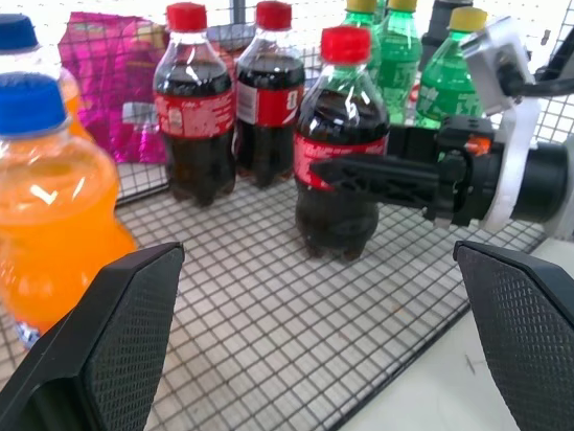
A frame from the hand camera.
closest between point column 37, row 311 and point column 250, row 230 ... point column 37, row 311
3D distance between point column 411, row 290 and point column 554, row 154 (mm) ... 124
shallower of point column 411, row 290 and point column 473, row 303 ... point column 473, row 303
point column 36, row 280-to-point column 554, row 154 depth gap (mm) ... 60
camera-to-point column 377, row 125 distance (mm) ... 256
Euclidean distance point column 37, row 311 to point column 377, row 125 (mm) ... 206
